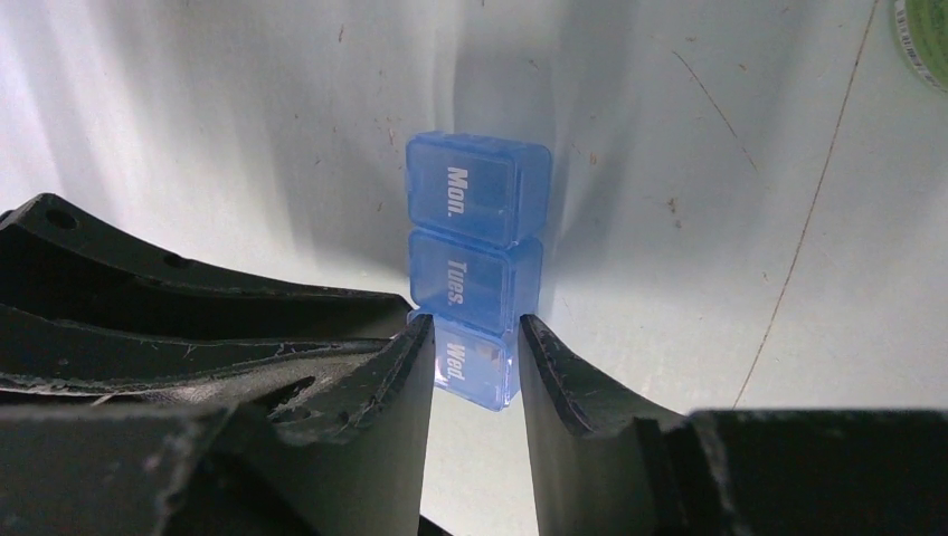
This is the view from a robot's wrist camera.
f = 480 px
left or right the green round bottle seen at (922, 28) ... right
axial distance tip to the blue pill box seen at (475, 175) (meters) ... 0.020
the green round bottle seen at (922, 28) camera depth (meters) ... 0.091
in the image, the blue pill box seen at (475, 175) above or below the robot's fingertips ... above
